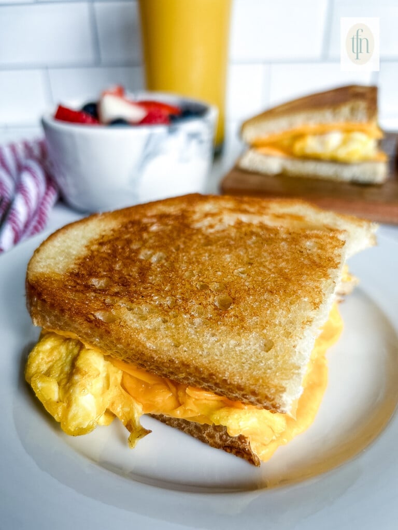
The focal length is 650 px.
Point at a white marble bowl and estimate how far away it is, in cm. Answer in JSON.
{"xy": [129, 159], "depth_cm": 35.7}
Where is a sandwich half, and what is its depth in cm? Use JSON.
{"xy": [193, 316], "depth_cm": 25.9}
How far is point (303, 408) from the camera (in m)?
0.266
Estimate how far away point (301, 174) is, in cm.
45.3
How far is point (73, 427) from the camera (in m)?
0.249
